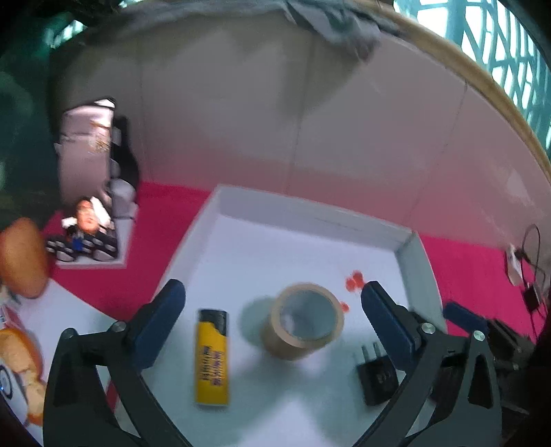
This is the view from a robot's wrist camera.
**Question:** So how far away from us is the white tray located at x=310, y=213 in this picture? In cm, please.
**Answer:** It's about 23.5 cm away.

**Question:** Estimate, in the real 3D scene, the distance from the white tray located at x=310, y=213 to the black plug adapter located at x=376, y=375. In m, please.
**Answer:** Close to 0.177 m.

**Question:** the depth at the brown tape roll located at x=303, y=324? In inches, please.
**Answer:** The brown tape roll located at x=303, y=324 sits about 6.7 in away.

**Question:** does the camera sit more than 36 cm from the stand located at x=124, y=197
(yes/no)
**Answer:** No.

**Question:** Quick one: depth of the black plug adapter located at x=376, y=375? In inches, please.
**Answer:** 4.8 in.

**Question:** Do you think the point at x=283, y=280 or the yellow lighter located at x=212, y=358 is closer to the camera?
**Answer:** The yellow lighter located at x=212, y=358 sits closer.

